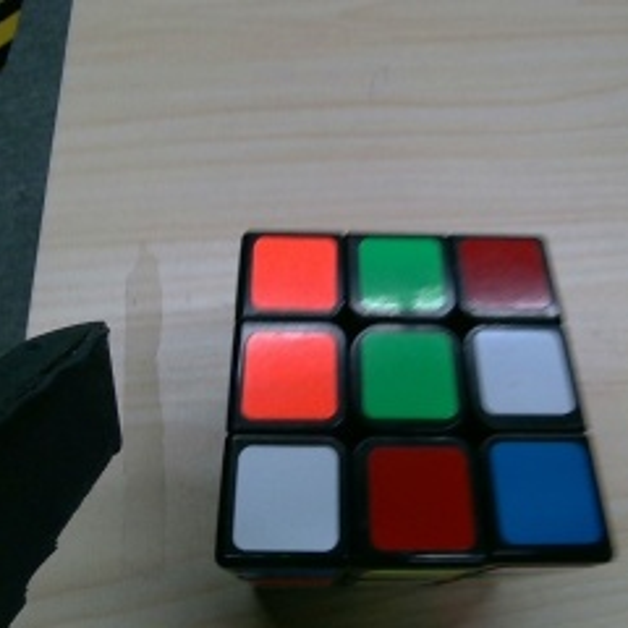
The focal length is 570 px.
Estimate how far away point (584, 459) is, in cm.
8.5
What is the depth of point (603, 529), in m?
0.080
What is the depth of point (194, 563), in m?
0.127
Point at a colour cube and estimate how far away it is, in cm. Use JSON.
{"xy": [409, 474], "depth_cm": 8.3}
